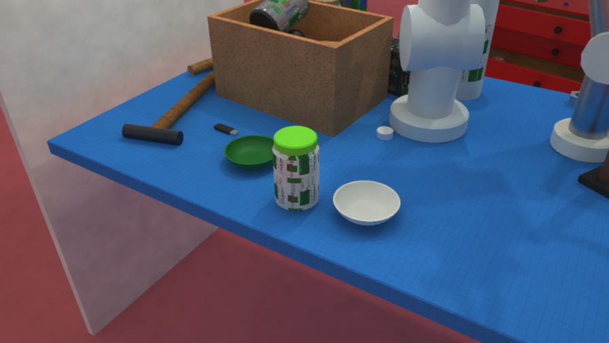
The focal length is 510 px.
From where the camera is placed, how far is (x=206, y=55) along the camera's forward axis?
1354mm

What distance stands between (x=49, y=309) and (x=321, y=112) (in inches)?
38.53

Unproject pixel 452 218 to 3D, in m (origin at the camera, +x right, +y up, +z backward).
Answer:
(0.215, -0.068, -0.734)

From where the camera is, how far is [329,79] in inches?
34.22

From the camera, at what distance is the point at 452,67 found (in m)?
0.855

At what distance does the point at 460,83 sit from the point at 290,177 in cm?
50.0

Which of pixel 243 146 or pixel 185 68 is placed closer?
pixel 243 146

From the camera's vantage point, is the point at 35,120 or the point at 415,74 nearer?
the point at 415,74

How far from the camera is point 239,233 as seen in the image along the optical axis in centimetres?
74.5

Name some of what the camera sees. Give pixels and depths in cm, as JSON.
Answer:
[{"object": "cap", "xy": [385, 133], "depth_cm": 91.5}, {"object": "jar", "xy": [296, 168], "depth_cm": 70.0}, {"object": "USB stick", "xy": [225, 129], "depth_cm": 94.1}, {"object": "can", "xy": [279, 14], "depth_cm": 96.3}]

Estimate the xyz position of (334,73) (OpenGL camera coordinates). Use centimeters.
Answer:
(5.0, 16.6, -85.8)

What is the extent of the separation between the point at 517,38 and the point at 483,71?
118.6 cm

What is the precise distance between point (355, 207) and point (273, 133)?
26.6cm

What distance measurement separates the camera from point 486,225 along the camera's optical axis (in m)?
0.720

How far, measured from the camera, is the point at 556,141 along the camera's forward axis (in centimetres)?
87.2

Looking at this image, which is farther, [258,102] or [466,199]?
[258,102]

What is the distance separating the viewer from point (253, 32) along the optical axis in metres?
0.926

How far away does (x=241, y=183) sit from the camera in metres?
0.812
